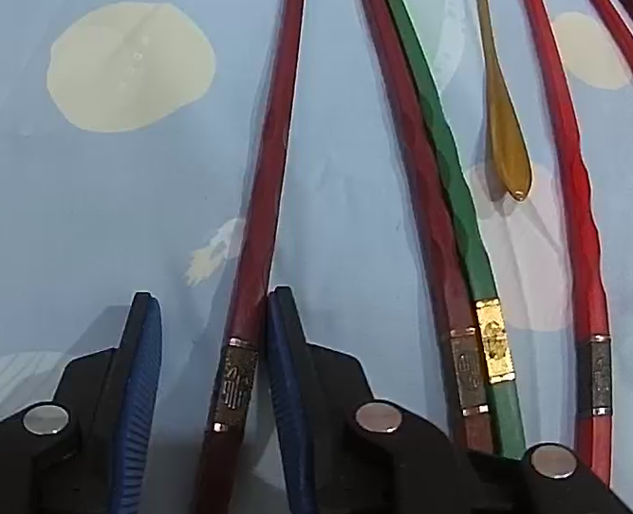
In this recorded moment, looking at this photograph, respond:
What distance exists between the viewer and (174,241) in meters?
0.131

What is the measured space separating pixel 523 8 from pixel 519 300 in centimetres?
10.7

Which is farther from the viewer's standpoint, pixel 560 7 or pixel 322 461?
pixel 560 7

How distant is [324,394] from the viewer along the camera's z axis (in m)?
0.089

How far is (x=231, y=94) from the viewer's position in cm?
14.9

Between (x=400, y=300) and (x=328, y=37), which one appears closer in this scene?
(x=400, y=300)

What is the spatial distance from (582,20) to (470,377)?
0.139 m

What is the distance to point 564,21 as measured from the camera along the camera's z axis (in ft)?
0.604

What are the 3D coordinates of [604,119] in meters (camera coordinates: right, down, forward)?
(0.094, -0.040, 0.169)

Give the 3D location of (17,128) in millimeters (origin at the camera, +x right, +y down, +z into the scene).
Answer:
(-77, -32, 135)

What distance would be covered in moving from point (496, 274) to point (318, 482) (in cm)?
8.6

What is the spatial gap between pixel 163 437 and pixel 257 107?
8.6cm

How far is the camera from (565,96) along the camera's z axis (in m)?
0.164

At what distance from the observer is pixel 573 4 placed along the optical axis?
189mm

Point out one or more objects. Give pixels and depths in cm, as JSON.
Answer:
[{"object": "gold flower spoon", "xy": [489, 36], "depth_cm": 17.4}]

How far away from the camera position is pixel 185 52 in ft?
0.498

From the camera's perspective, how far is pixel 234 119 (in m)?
0.146

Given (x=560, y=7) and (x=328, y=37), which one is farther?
(x=560, y=7)
